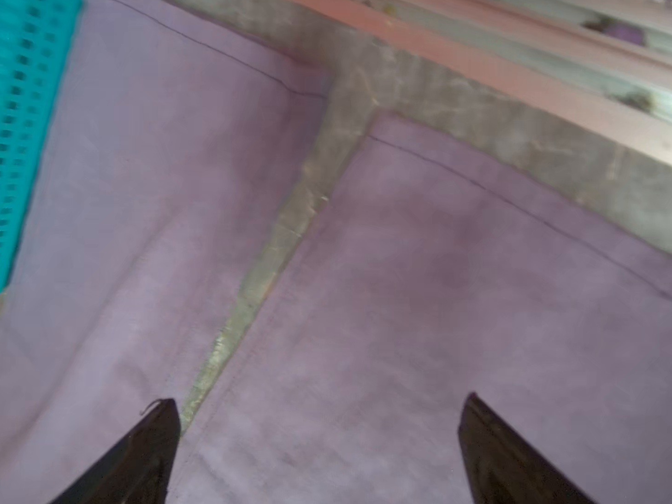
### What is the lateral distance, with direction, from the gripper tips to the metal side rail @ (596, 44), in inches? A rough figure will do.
5 in right

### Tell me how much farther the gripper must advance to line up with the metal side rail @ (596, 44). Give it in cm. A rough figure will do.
10 cm

